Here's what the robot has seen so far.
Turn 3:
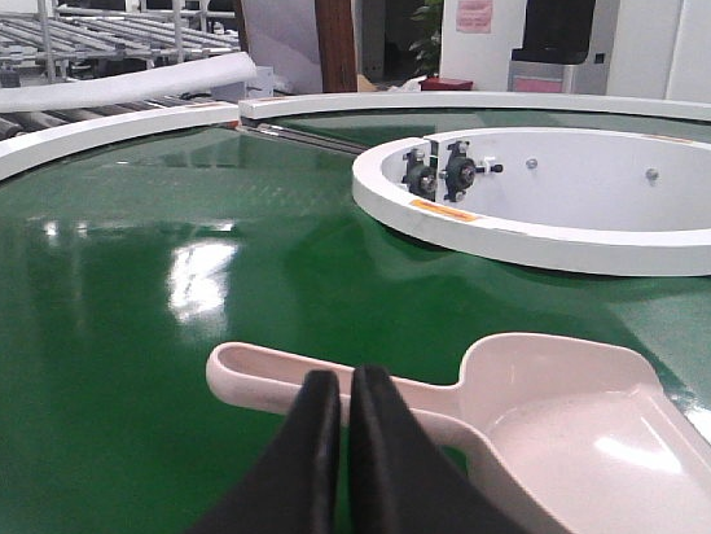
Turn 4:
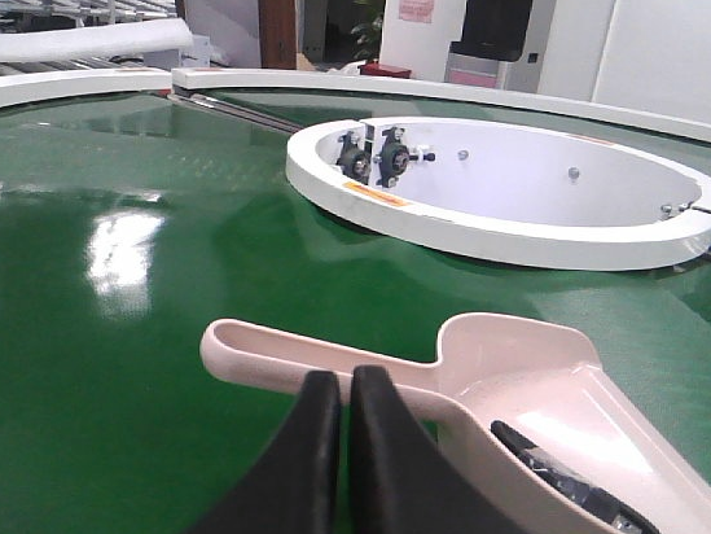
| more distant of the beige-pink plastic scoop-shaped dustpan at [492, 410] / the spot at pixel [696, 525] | beige-pink plastic scoop-shaped dustpan at [492, 410] |
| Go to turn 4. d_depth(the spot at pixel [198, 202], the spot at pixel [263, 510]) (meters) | 0.63 |
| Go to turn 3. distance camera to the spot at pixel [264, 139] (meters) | 1.21 |
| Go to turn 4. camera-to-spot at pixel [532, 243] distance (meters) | 0.63 |
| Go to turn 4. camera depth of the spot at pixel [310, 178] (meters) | 0.73 |
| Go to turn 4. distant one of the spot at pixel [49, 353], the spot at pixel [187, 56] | spot at pixel [187, 56] |
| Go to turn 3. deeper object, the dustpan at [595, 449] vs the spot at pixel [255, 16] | spot at pixel [255, 16] |
